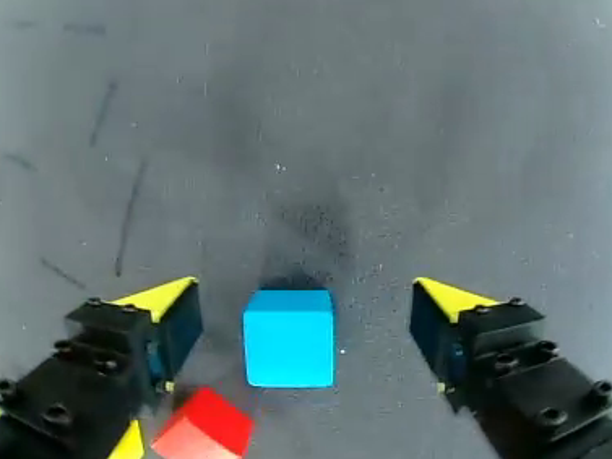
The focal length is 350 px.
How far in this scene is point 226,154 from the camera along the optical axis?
0.459ft

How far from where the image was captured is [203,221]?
142 millimetres

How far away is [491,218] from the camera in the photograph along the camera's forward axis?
13.7 centimetres

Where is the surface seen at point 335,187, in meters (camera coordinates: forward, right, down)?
(0.139, 0.012, -0.017)

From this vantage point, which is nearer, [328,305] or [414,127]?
[328,305]

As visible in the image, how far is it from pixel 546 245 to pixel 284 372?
0.425 ft

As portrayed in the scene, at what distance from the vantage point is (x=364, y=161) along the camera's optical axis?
0.452 feet

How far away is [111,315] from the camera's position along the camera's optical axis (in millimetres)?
76

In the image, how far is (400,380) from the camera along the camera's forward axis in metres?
0.14

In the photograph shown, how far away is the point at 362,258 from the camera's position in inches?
5.51

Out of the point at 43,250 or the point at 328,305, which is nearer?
the point at 328,305

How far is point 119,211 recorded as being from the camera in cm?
14.3

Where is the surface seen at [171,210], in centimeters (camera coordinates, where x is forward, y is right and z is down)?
(14.2, -5.9, -0.7)

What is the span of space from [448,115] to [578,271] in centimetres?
10.9

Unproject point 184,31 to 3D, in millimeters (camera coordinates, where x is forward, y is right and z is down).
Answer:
(138, -60, -92)

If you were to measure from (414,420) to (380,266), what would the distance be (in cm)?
8.3

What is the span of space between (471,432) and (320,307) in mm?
120

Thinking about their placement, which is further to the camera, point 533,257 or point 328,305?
point 533,257

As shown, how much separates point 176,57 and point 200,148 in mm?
48

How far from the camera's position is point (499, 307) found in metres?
0.08

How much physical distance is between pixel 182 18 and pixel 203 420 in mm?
186
